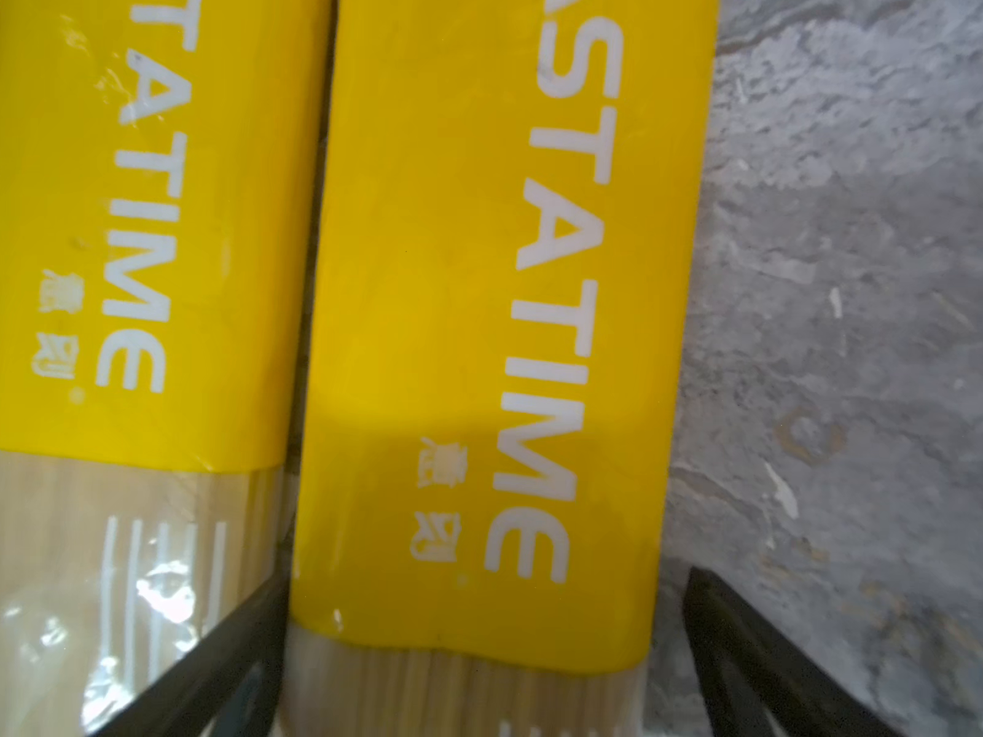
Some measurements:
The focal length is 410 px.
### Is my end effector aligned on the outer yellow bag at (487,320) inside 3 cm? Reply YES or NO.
NO

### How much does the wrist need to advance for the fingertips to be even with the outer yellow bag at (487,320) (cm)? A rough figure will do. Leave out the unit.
1

